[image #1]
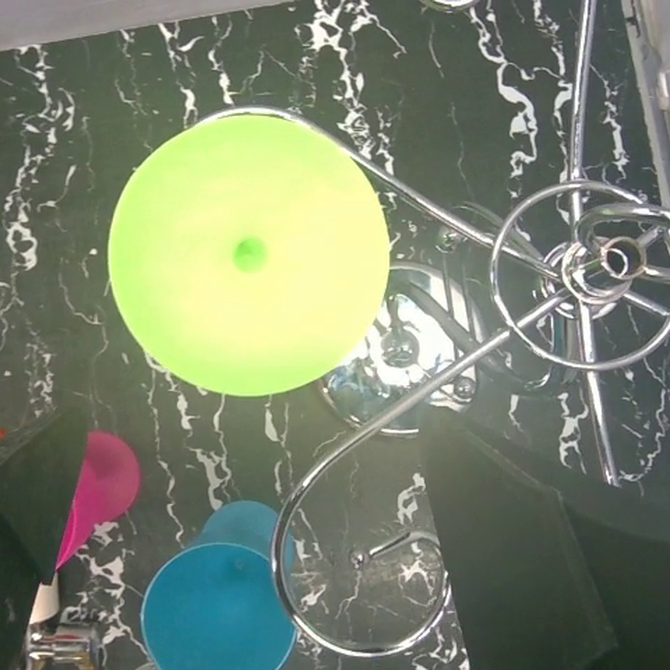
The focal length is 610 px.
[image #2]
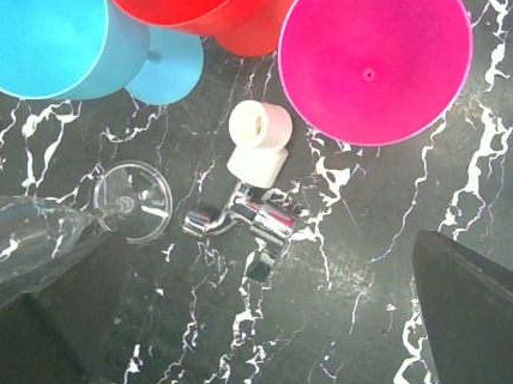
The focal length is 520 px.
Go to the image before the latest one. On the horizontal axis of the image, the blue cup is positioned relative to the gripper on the left.
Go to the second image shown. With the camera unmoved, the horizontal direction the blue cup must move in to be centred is right.
